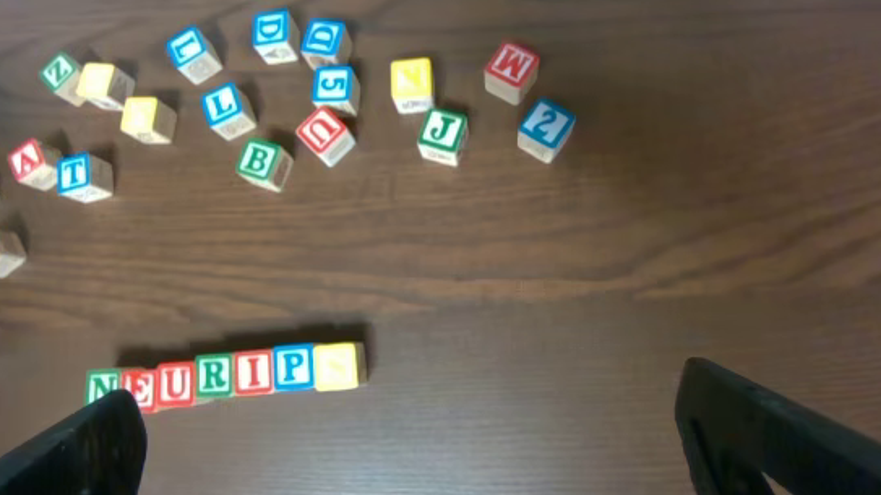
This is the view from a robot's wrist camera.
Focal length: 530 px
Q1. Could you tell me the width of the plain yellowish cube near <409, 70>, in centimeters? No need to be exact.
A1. 3

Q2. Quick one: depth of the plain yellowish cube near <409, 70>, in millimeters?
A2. 399

